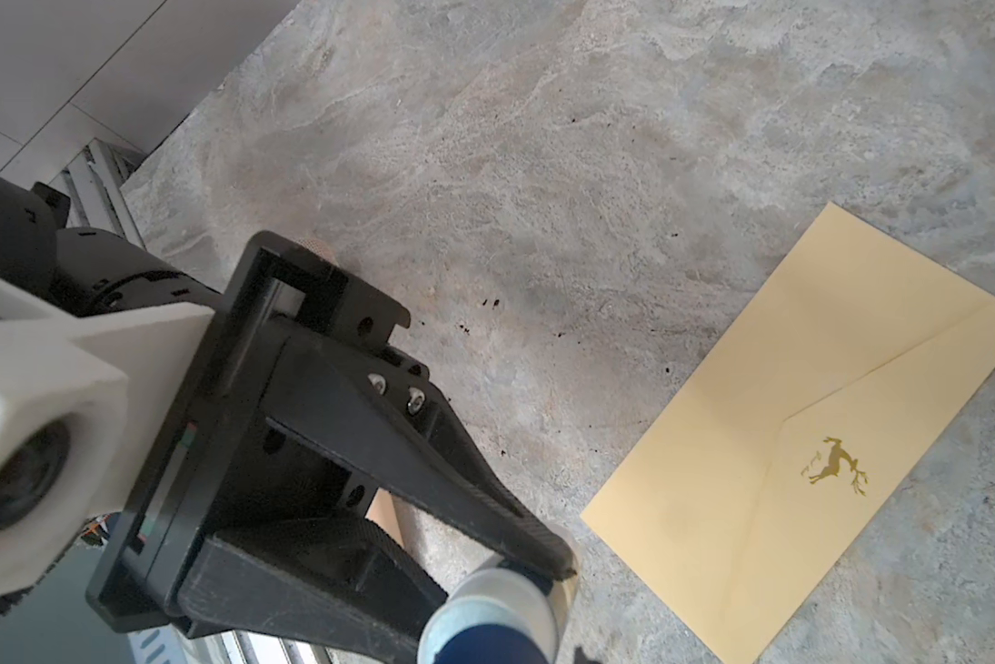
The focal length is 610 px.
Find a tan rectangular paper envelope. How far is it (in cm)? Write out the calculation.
Position in the image: (863, 345)
Endpoints: (660, 597), (931, 261)
Apparent size = √((931 - 660)² + (597 - 261)²) = 432 px
Actual size ≈ 22.0 cm
Depth = focal length × actual size / apparent size = 610 × 22.0 / 432 = 31.1 cm
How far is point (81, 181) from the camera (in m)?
0.600
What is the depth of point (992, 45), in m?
0.341
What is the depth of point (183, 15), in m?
0.575
